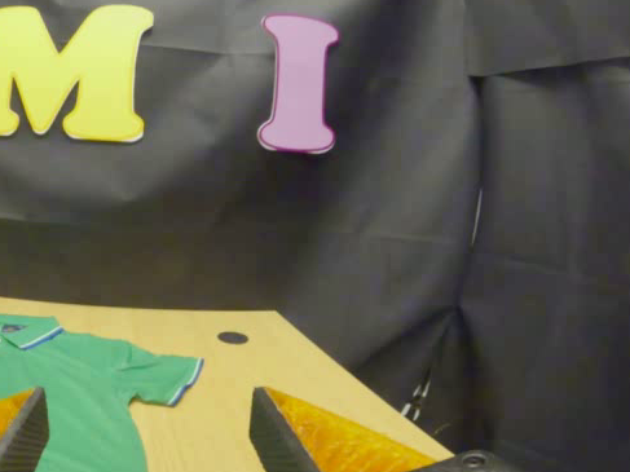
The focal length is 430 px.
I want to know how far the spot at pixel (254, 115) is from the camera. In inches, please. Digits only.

28.2

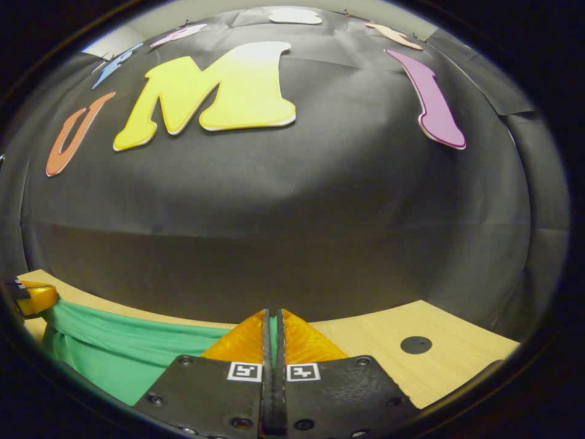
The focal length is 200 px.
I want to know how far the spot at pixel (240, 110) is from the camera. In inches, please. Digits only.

9.5

